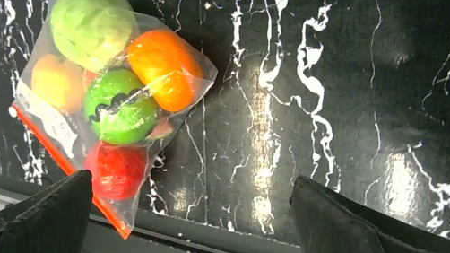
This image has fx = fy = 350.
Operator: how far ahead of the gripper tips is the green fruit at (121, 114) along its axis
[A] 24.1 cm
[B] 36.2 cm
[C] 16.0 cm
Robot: [C]
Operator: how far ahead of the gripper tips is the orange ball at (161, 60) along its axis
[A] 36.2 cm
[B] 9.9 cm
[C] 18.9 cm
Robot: [C]
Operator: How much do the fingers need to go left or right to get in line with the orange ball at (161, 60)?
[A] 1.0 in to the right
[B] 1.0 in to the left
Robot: [B]
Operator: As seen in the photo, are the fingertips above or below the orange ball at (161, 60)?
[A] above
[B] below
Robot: [B]
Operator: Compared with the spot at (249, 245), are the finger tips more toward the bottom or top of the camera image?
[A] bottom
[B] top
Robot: [B]
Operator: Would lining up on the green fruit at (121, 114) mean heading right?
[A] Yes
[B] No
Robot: [B]
